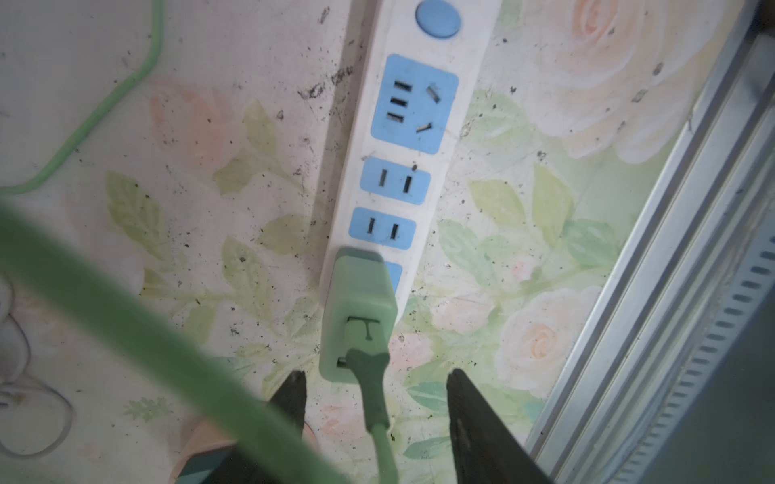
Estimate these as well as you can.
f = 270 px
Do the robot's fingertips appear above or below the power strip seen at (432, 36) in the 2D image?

Below.

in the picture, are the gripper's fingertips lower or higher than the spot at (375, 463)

Higher.

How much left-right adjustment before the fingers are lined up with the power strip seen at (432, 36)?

Right: 0.023 m.

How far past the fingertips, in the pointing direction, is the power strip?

Roughly 0.080 m.

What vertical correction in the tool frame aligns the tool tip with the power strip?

Up: 0.107 m.

